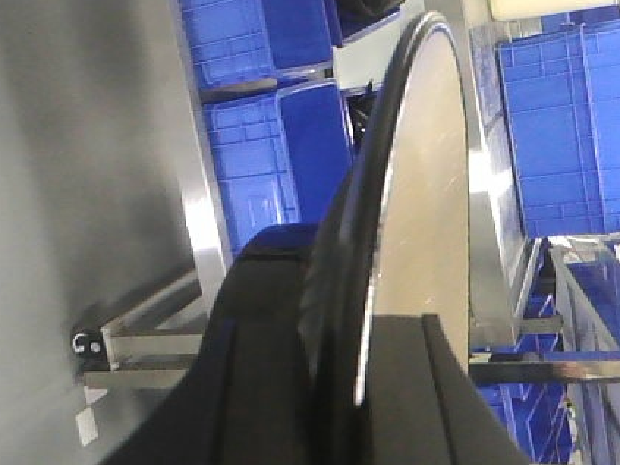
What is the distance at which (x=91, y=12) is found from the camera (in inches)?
62.73

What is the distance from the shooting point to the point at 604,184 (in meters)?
1.409

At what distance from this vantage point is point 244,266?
0.147m

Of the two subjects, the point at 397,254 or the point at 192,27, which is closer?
the point at 397,254

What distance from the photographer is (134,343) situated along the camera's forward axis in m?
1.409

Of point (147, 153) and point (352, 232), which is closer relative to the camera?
point (352, 232)

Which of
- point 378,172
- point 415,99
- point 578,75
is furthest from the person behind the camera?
point 578,75

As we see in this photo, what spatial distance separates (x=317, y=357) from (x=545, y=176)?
144.8 centimetres

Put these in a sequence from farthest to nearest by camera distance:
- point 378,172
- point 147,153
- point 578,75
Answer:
point 147,153 → point 578,75 → point 378,172

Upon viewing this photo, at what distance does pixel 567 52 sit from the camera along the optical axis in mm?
1374

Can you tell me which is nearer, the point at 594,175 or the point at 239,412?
the point at 239,412

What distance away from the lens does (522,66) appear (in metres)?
1.417

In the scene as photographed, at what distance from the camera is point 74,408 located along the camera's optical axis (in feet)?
4.592

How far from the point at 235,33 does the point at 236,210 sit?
0.935ft

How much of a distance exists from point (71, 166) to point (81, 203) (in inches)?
3.05

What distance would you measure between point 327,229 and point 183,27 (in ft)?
3.577

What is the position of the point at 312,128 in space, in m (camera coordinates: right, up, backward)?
(0.006, 0.194, -1.340)

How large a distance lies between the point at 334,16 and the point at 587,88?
1.665ft

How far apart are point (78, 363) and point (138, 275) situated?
0.828 ft

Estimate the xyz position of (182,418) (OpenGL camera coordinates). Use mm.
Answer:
(-15, -22, -87)

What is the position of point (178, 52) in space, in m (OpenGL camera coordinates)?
(-0.205, 0.281, -1.115)

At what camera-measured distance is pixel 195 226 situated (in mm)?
1169

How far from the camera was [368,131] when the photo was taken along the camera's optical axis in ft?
0.394
